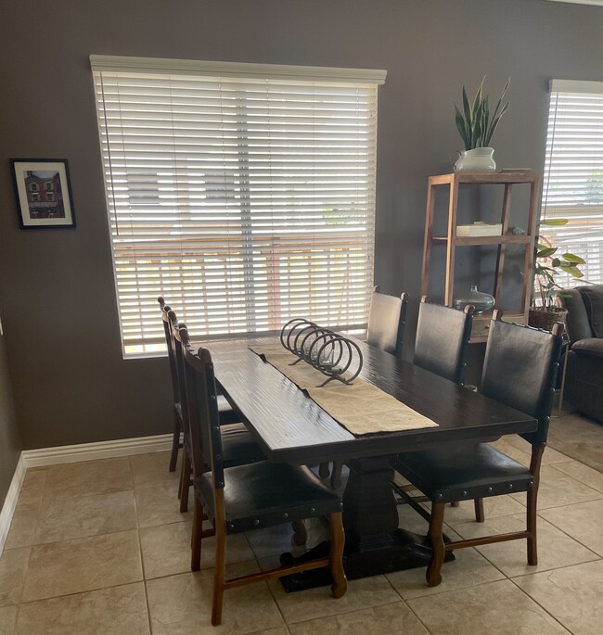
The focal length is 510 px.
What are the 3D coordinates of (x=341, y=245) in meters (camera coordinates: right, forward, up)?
(0.26, 3.32, 0.47)

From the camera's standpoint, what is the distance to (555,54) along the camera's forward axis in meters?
3.44

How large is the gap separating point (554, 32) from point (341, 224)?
195 cm

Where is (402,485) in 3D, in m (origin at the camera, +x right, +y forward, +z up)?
(0.52, 2.64, -0.87)

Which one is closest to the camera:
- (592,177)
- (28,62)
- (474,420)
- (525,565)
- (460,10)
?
(474,420)

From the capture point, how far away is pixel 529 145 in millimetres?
3498

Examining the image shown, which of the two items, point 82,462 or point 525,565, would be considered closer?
point 525,565

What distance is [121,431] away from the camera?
307 cm

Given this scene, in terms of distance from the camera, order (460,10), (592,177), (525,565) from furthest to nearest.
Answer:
(592,177)
(460,10)
(525,565)

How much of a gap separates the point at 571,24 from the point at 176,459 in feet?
12.5

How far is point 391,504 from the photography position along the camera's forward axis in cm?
194

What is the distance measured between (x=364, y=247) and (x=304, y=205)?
49 cm

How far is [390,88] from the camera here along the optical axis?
3158 mm

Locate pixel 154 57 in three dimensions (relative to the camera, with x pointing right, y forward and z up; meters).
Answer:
(-0.80, 2.75, 1.41)

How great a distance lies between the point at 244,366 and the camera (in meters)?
2.33

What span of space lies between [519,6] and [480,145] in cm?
103

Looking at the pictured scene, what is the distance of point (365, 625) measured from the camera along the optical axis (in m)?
1.73

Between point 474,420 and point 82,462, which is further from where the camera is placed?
point 82,462

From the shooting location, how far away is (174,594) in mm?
1889

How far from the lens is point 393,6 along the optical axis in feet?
10.1

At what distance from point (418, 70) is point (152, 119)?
1668 millimetres

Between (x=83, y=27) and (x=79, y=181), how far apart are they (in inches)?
30.9

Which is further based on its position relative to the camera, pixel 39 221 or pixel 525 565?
pixel 39 221
